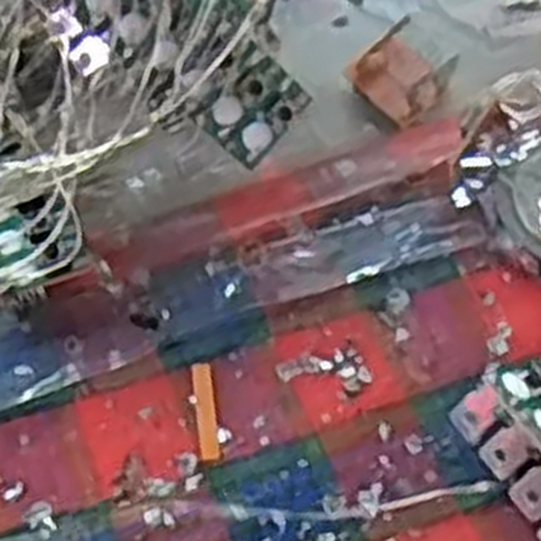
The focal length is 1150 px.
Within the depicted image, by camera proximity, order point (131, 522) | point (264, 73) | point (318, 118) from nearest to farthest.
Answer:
point (131, 522) < point (264, 73) < point (318, 118)

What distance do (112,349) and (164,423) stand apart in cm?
2.1

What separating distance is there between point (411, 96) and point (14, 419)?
0.12 meters

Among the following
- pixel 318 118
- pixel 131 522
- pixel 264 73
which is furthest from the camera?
pixel 318 118

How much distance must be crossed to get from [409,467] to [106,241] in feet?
0.28

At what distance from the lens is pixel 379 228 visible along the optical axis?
270 millimetres

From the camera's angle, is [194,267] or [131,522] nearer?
[131,522]

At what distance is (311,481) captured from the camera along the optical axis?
0.24m

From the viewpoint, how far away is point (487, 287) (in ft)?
0.86

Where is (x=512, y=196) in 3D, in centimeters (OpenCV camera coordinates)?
(5.4, -1.7, 26.3)

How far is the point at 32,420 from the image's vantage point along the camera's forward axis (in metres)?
0.24

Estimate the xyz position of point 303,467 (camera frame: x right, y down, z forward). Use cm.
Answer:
(0.7, 4.1, 23.7)

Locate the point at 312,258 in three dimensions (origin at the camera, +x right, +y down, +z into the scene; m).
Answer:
(0.010, -0.003, 0.264)

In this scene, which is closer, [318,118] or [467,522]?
[467,522]

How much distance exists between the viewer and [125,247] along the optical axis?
260 millimetres

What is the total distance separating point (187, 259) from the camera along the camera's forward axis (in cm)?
26.1

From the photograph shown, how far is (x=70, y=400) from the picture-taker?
0.24 m

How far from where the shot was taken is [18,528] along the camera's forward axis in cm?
22.7

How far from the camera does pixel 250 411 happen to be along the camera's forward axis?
0.799ft

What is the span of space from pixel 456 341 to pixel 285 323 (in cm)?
3.7

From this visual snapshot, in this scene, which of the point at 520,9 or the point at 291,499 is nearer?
the point at 291,499

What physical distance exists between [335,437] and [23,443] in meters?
0.07

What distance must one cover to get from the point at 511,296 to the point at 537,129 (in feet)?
0.14
